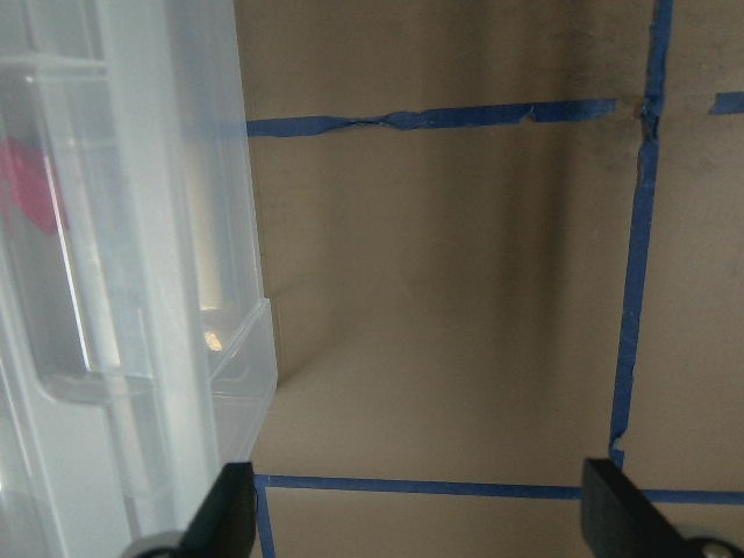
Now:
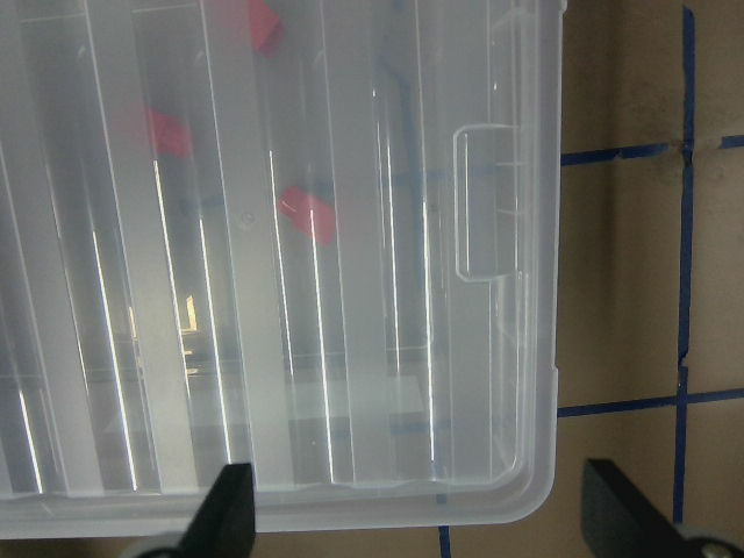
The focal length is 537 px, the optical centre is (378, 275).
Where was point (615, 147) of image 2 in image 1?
[522, 101]
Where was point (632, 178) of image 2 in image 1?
[550, 156]
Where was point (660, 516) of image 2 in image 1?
on the gripper
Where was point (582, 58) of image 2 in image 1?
out of view
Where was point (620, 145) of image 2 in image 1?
[531, 99]
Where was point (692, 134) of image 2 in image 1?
[661, 85]
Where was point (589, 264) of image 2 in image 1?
[475, 287]
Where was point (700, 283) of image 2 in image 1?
[654, 332]
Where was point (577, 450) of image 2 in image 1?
[451, 538]
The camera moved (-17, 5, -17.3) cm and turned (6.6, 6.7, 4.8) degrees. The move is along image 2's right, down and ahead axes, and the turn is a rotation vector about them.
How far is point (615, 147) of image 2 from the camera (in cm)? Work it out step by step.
In image 1: (522, 101)
Lens distortion: small
Without the rotation = (522, 101) rotated by (-6.6, -6.7, -4.8) degrees = (442, 162)
Shift in x = 442 − 615 = -173 px
Pixels from centre = 442 − 378 = 64 px
Depth = (focal length × move right − pixels from centre × move ahead) / shift = (537 × (-17) − 64 × (-17.3)) / (-173) = (-9129 − (-1107.2)) / (-173) = -8021.8 / (-173) = 46.4 cm
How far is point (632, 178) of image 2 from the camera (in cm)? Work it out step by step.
In image 1: (550, 156)
Lens distortion: small
Without the rotation = (550, 156) rotated by (-6.6, -6.7, -4.8) degrees = (473, 211)
Shift in x = 473 − 632 = -159 px
Pixels from centre = 473 − 378 = 95 px
Depth = (focal length × move right − pixels from centre × move ahead) / shift = (537 × (-17) − 95 × (-17.3)) / (-159) = (-9129 − (-1643.5)) / (-159) = -7485.5 / (-159) = 47.1 cm
